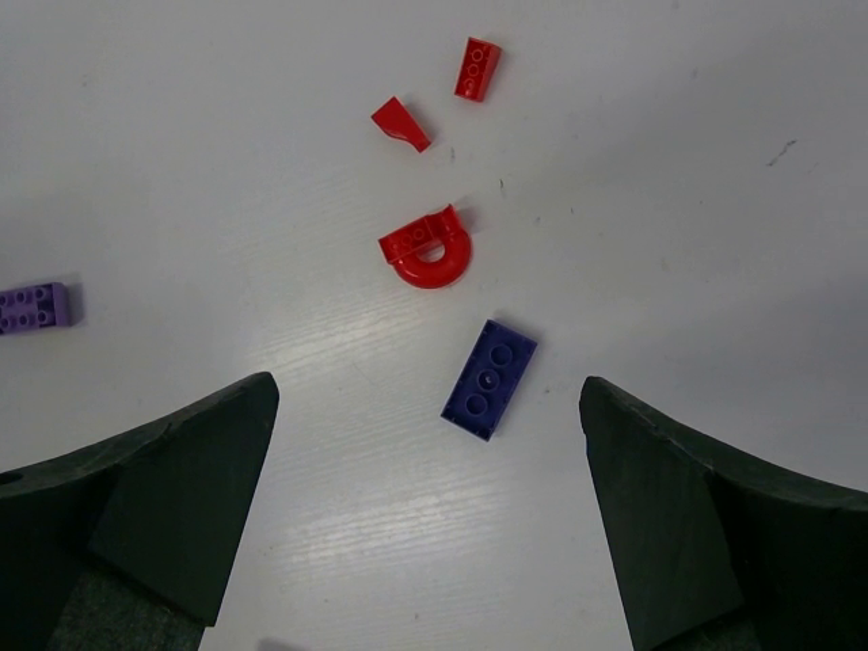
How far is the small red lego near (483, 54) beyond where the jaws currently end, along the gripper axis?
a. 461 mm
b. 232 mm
b
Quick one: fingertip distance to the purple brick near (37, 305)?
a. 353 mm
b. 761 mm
a
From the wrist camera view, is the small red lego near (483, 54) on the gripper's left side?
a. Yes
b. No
b
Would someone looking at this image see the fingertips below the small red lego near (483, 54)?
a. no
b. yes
b
